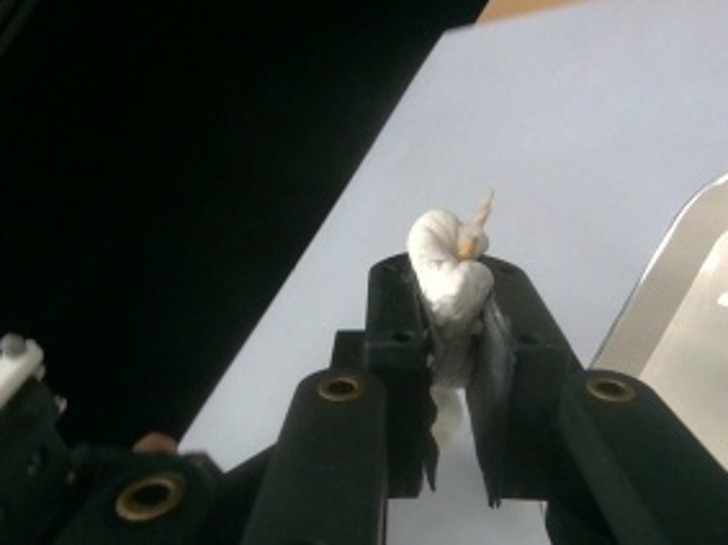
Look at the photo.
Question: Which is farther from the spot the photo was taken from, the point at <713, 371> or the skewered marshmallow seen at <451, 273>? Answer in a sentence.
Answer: As for the point at <713, 371> and the skewered marshmallow seen at <451, 273>, the farther away is the point at <713, 371>.

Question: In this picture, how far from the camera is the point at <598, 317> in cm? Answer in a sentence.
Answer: From where the picture was taken, the point at <598, 317> is about 23.1 centimetres away.

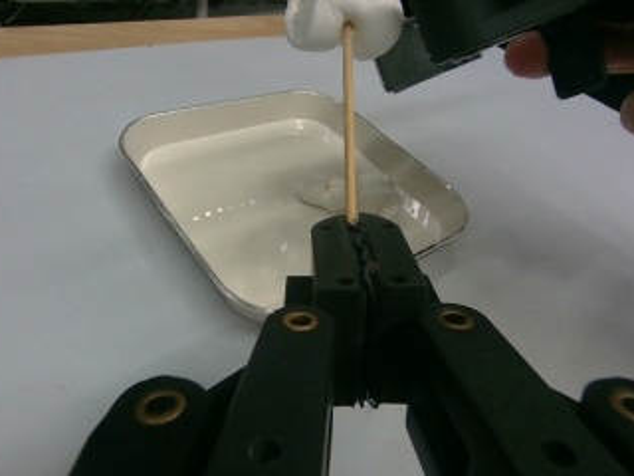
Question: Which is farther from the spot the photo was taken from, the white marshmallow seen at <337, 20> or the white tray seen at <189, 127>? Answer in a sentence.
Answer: As for the white marshmallow seen at <337, 20> and the white tray seen at <189, 127>, the farther away is the white tray.

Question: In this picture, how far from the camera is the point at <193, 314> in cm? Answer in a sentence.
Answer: From where the picture was taken, the point at <193, 314> is about 17.8 centimetres away.

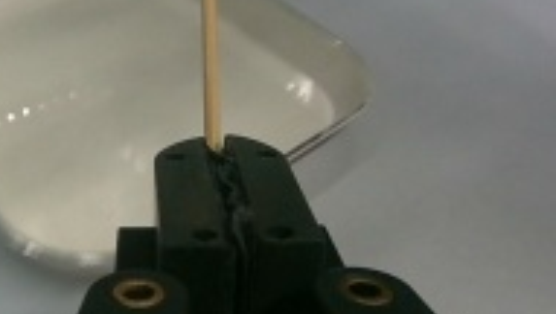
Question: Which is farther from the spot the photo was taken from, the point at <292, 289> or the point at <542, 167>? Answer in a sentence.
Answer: As for the point at <292, 289> and the point at <542, 167>, the farther away is the point at <542, 167>.

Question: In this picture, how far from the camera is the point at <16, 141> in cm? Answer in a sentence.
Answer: From where the picture was taken, the point at <16, 141> is about 20.1 centimetres away.

